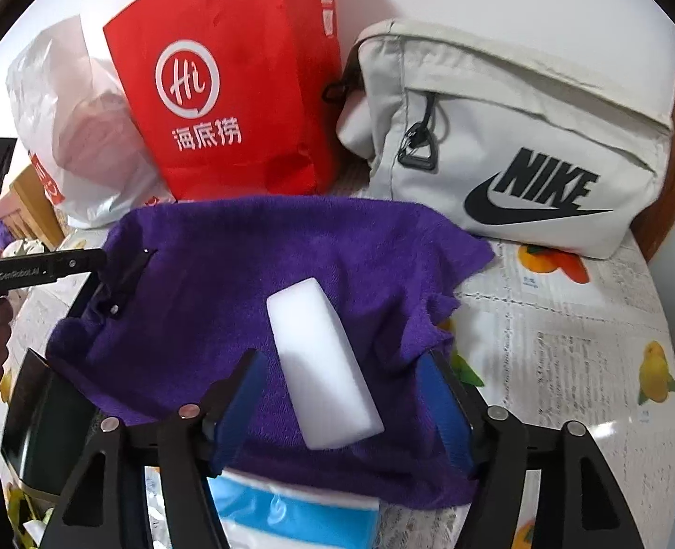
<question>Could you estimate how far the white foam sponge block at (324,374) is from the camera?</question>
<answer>11.8 cm</answer>
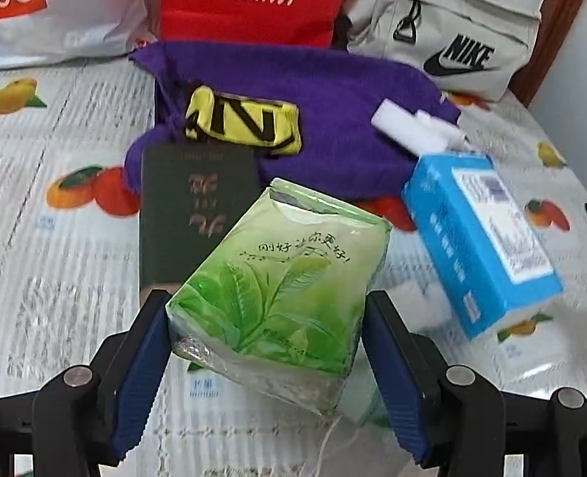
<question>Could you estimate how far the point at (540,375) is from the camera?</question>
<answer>28.5 cm</answer>
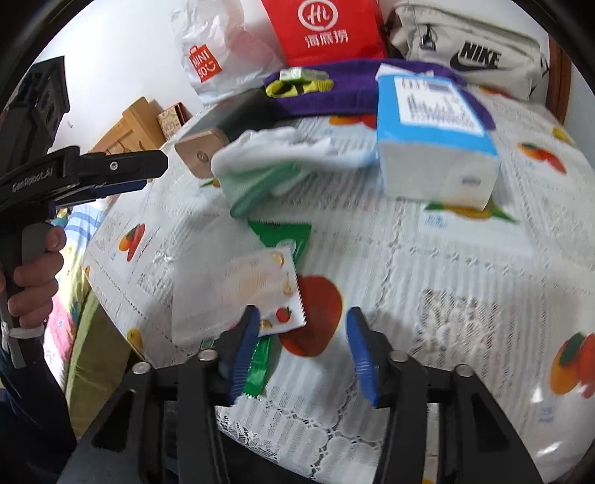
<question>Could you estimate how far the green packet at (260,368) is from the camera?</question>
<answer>12.5 cm</answer>
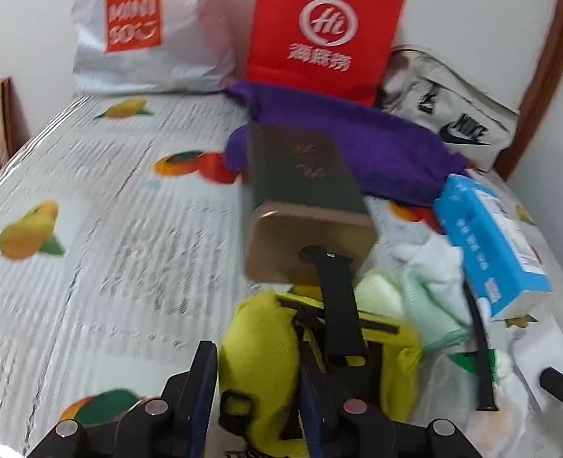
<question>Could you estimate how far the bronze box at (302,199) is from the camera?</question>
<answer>17.7 cm</answer>
